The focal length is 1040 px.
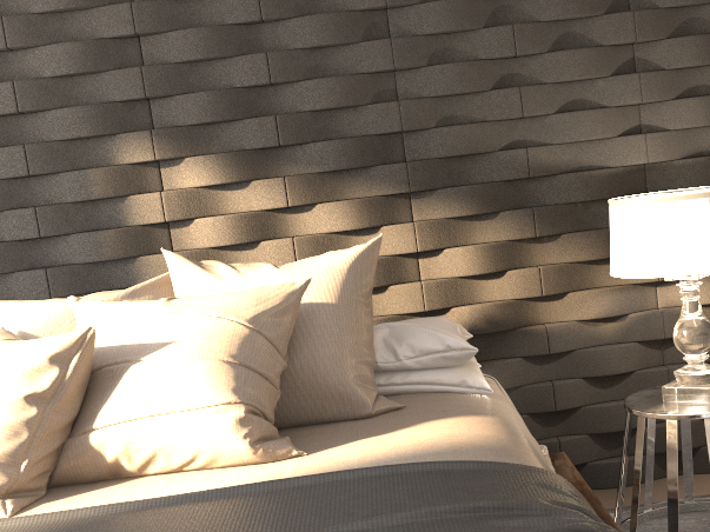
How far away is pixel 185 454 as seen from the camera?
95.4 inches

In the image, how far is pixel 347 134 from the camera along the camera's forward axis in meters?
3.45

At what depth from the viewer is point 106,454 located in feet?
8.01

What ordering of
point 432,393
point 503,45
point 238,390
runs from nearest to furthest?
point 238,390 < point 432,393 < point 503,45

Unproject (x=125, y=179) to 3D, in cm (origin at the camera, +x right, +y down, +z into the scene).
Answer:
(-74, -28, 345)

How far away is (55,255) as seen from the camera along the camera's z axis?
3.49m

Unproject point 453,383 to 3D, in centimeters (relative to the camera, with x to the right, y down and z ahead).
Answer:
(29, 34, 300)

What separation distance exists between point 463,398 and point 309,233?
860 mm

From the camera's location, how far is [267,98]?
3.45 meters

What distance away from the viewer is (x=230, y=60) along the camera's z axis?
342 cm

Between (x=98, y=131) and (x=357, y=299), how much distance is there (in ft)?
3.65

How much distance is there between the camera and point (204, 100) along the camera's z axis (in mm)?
3407

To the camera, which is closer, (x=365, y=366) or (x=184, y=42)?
(x=365, y=366)

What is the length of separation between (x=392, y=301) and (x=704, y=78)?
129 cm

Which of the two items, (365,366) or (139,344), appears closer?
(139,344)

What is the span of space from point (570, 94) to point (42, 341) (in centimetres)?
188

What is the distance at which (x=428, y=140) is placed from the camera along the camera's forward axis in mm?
3434

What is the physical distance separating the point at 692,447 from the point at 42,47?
2.52 m

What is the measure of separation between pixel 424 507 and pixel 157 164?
6.38 ft

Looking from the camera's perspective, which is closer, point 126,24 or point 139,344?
point 139,344

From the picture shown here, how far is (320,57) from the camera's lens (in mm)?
3426

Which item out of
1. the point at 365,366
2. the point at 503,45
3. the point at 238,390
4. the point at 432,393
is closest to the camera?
the point at 238,390

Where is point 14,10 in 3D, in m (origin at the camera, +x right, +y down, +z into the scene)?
(-1.07, -0.81, 3.44)
